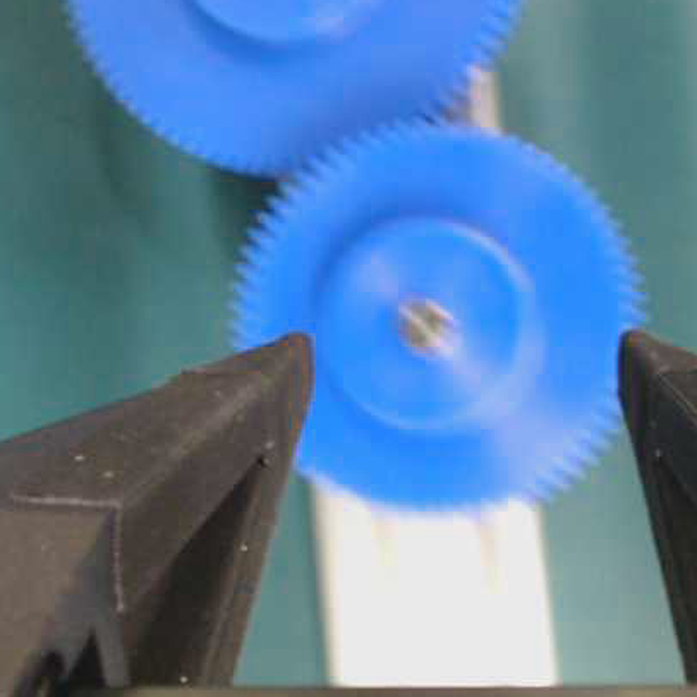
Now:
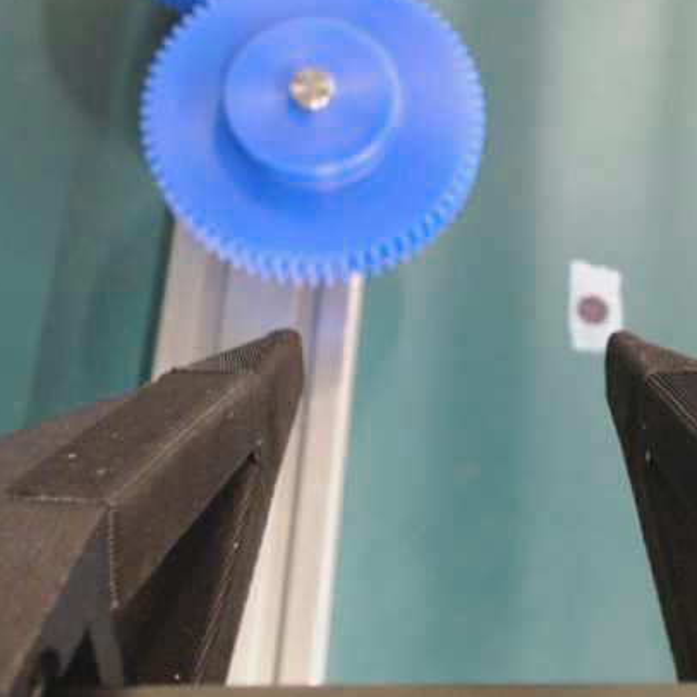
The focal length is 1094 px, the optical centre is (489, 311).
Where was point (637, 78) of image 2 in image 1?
out of view
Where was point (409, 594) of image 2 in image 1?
out of view
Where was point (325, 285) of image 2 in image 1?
hidden
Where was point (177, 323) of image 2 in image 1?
[339, 507]
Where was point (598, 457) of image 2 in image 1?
out of view
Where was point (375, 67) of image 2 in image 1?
[492, 273]
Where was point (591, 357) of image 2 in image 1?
out of view
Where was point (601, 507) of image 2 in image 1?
out of view
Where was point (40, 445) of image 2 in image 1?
on the gripper
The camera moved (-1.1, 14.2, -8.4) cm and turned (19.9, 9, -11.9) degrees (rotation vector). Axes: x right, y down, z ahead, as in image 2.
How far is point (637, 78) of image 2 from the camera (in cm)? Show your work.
In image 1: out of view, so can't triangulate
Estimated depth ≈ 41.1 cm
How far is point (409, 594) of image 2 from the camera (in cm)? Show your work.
In image 1: out of view, so can't triangulate
Estimated depth ≈ 34.1 cm
